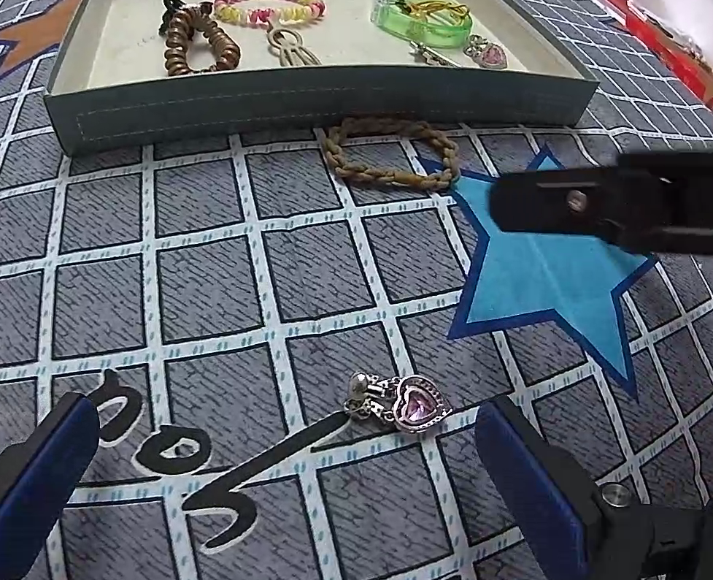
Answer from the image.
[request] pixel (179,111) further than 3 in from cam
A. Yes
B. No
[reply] A
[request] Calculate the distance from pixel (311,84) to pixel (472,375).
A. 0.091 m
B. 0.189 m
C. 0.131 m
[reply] C
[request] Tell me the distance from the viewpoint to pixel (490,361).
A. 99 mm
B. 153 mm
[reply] B
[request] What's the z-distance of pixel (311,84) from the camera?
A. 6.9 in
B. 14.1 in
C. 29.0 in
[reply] A
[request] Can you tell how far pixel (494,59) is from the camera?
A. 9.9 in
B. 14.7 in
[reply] A
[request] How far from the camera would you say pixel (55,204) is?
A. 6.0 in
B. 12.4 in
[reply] A
